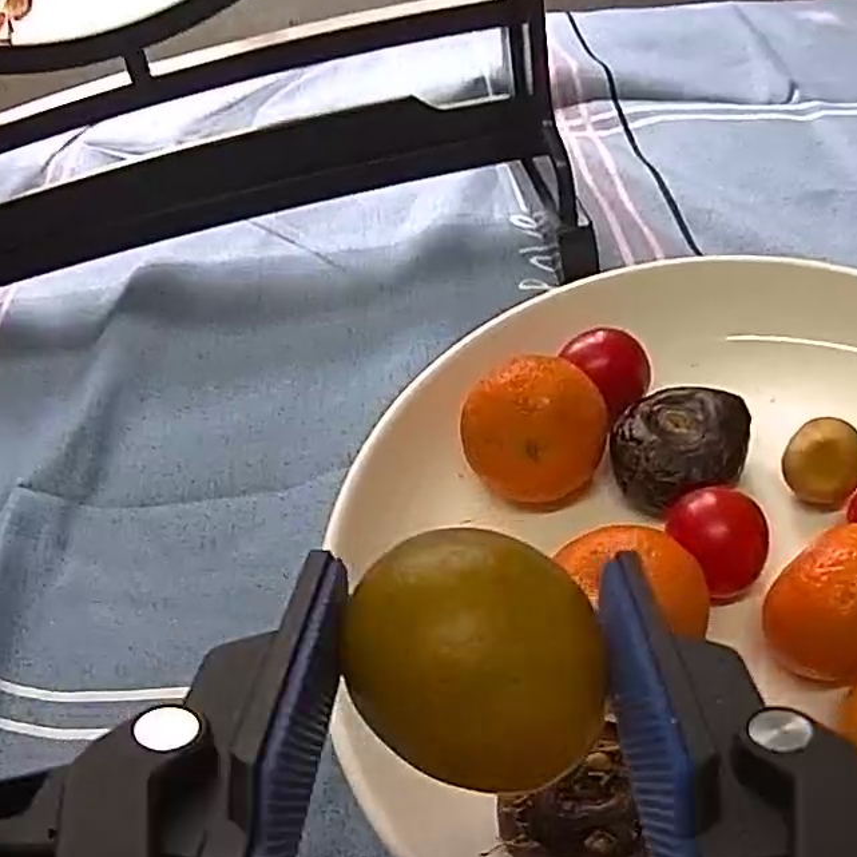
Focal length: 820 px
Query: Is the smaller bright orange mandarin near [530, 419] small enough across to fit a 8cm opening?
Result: yes
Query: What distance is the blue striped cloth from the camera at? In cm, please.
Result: 29.1
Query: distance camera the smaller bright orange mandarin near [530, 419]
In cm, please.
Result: 23.6
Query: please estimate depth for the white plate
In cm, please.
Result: 28.3
